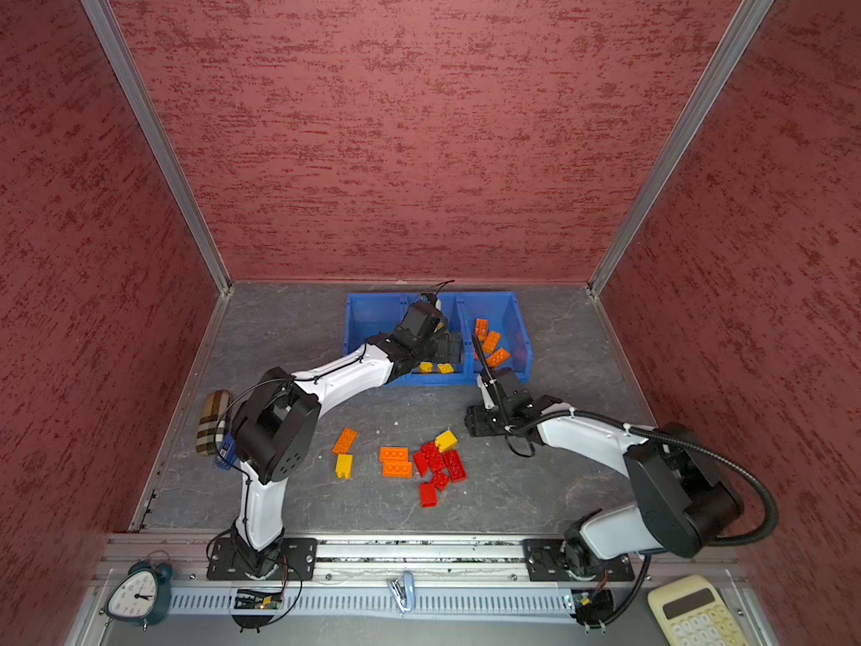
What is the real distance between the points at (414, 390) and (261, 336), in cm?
46.1
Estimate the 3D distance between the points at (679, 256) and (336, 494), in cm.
95.9
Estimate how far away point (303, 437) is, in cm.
51.3
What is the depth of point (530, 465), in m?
0.882
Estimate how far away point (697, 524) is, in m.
0.437
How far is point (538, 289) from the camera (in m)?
1.227
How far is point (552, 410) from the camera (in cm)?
64.4
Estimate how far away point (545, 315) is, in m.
1.170
